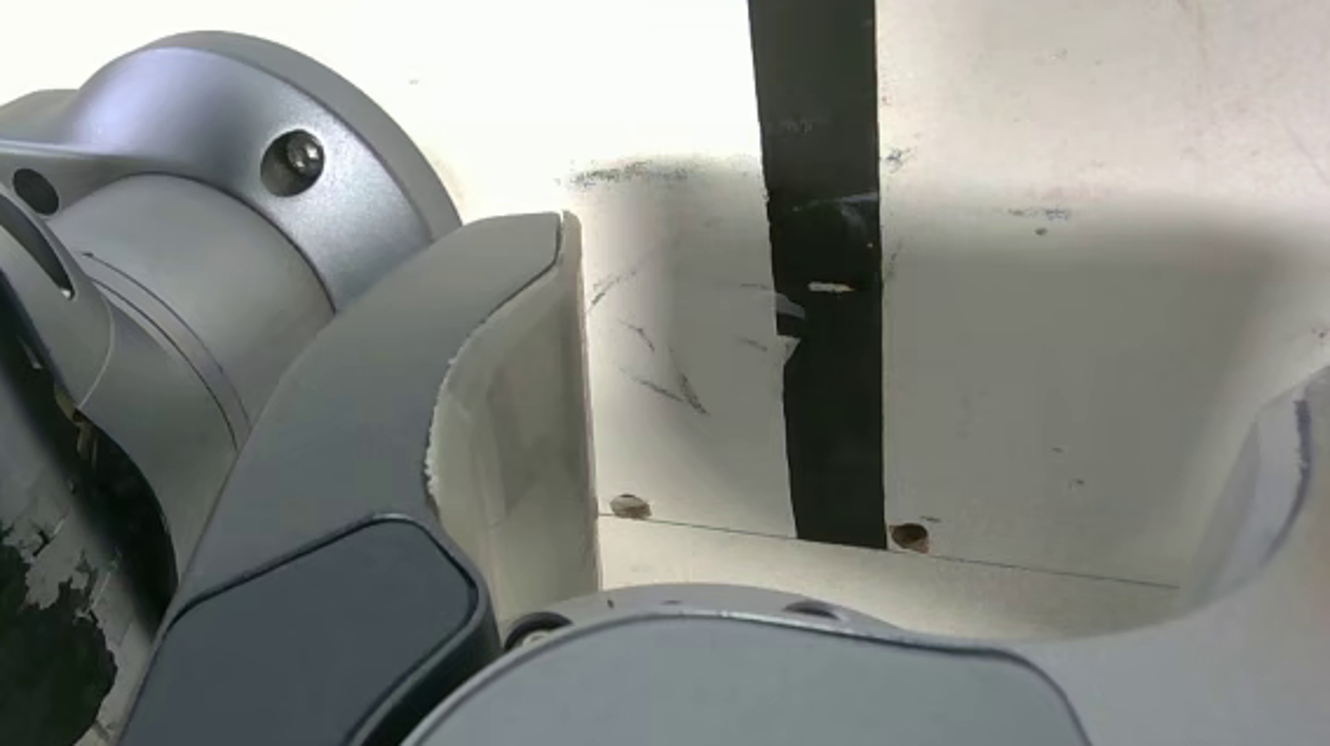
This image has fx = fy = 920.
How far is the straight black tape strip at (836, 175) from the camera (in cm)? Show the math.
True size: about 2.0 cm
Edges: (764, 178), (878, 174)
Size in the image = sqrt((878 - 764)^2 + (178 - 174)^2) = 114 px
Depth = focal length * true size / size in the image = 920 * 2.0 / 114 = 16.1 cm
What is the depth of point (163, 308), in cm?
15.7
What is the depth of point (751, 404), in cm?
19.6
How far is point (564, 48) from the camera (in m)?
0.166
